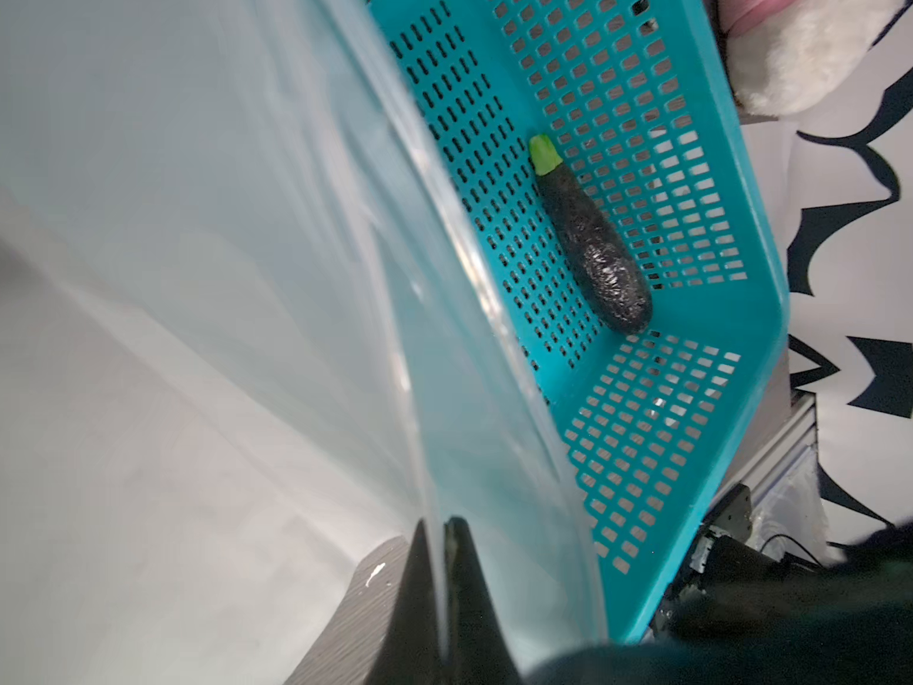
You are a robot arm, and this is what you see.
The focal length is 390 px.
The distance from the camera to the basket comes out to 229 mm.
A ruler laid along the eggplant would read about 155 mm.
